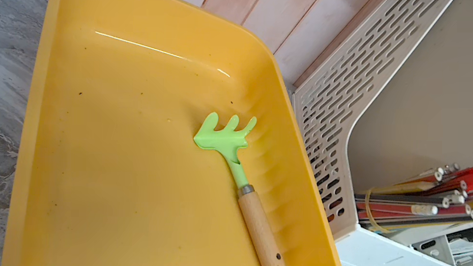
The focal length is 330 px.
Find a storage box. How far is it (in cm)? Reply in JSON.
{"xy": [134, 182], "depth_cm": 29.5}
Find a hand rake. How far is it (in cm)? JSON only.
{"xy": [239, 177], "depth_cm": 35.6}
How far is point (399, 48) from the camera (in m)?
0.35
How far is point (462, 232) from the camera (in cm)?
39.9
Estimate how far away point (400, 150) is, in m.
0.34
